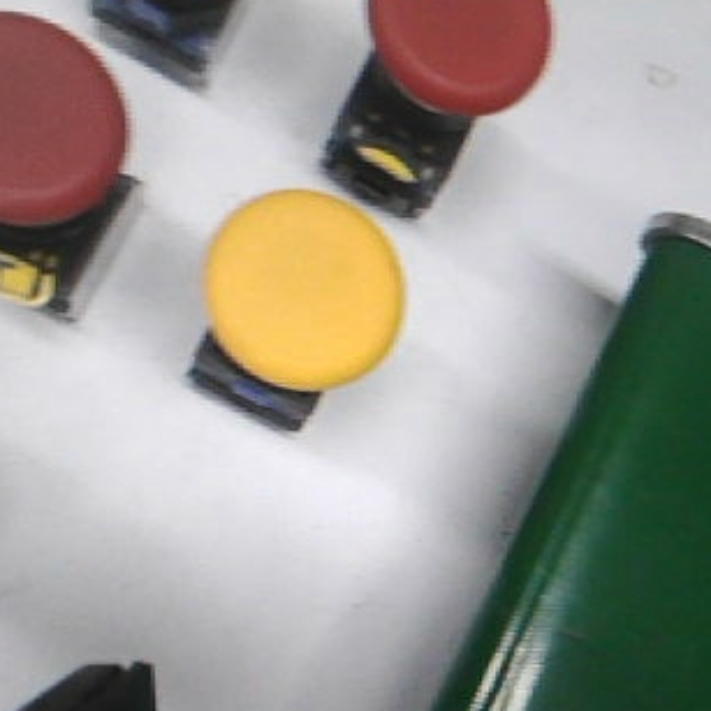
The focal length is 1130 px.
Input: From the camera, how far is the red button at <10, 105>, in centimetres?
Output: 20 centimetres.
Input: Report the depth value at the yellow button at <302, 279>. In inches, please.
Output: 8 inches.
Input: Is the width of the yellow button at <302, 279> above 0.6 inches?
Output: Yep.
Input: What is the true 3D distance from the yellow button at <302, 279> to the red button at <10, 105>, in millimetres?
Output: 57 millimetres.
